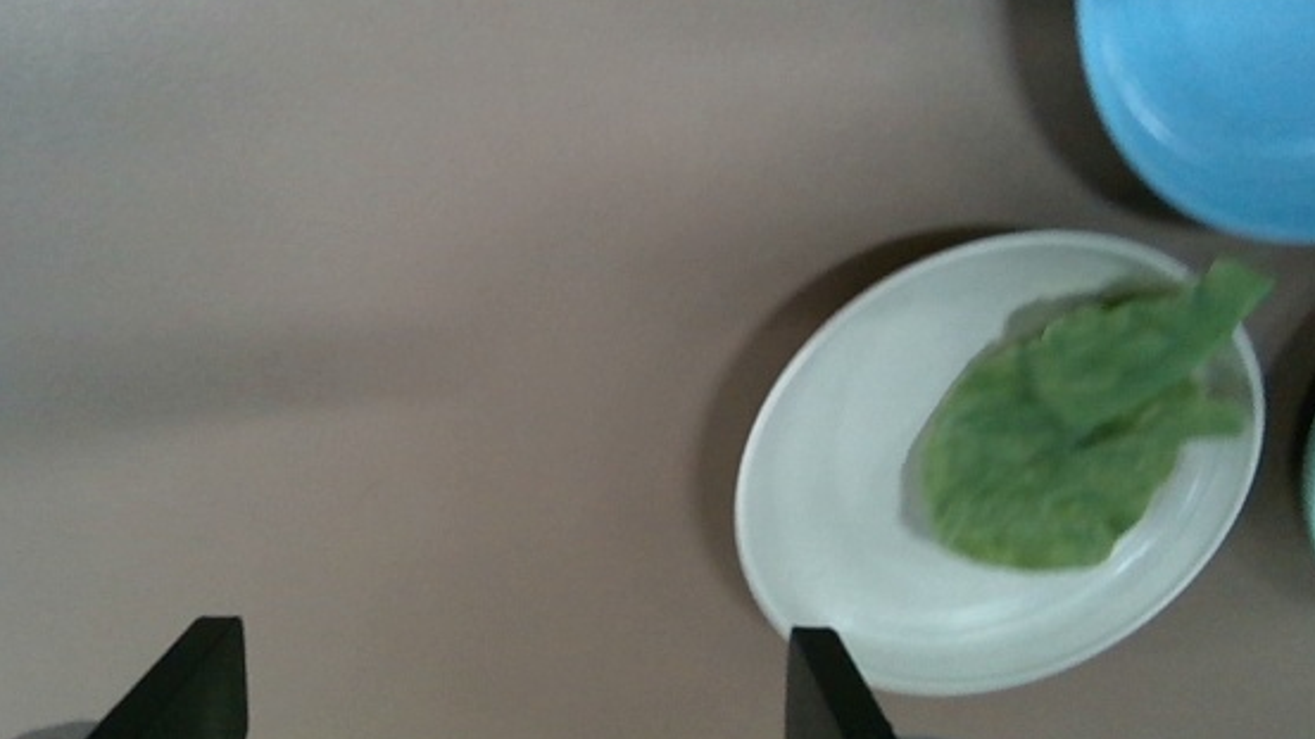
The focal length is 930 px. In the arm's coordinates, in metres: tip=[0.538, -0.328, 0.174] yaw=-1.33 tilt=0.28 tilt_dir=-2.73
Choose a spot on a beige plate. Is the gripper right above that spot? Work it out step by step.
Beige plate: pixel (854, 478)
Going straight down, the gripper lands at: (520, 317)
Error right in the image: about 0.128 m
Error up in the image: about -0.071 m
Image right, in the arm's axes = (cos(yaw), sin(yaw)) = (cos(-1.33), sin(-1.33)) = (0.238, -0.971)
Image up, in the arm's axes = (-sin(yaw), cos(yaw)) = (0.971, 0.238)
Move = error right * image right + error up * image up = 0.128 * (0.238, -0.971) + (-0.071) * (0.971, 0.238) = (-0.038, -0.141) m
New position = tip + move = (0.538, -0.328) + (-0.038, -0.141) = (0.500, -0.469) m
Length of the move = sqrt((-0.038)^2 + (-0.141)^2) = 0.146 m
Lined up (within 0.02 m)? 0.146 >= 0.02, so no
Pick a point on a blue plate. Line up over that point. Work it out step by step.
Blue plate: pixel (1190, 27)
Going straight down, the gripper lands at: (520, 317)
Error right in the image: about 0.222 m
Error up in the image: about 0.096 m
Image right, in the arm's axes = (cos(yaw), sin(yaw)) = (cos(-1.33), sin(-1.33)) = (0.238, -0.971)
Image up, in the arm's axes = (-sin(yaw), cos(yaw)) = (0.971, 0.238)
Move = error right * image right + error up * image up = 0.222 * (0.238, -0.971) + 0.096 * (0.971, 0.238) = (0.146, -0.193) m
New position = tip + move = (0.538, -0.328) + (0.146, -0.193) = (0.684, -0.521) m
Length of the move = sqrt(0.146^2 + (-0.193)^2) = 0.242 m
Lined up already (within 0.02 m)? 0.242 >= 0.02, so no
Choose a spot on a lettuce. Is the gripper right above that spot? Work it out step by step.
Lettuce: pixel (1083, 433)
Going straight down, the gripper lands at: (520, 317)
Error right in the image: about 0.210 m
Error up in the image: about -0.051 m
Image right, in the arm's axes = (cos(yaw), sin(yaw)) = (cos(-1.33), sin(-1.33)) = (0.238, -0.971)
Image up, in the arm's axes = (-sin(yaw), cos(yaw)) = (0.971, 0.238)
Move = error right * image right + error up * image up = 0.210 * (0.238, -0.971) + (-0.051) * (0.971, 0.238) = (0.000, -0.216) m
New position = tip + move = (0.538, -0.328) + (0.000, -0.216) = (0.538, -0.544) m
Length of the move = sqrt(0.000^2 + (-0.216)^2) = 0.216 m
Lined up (within 0.02 m)? 0.216 >= 0.02, so no
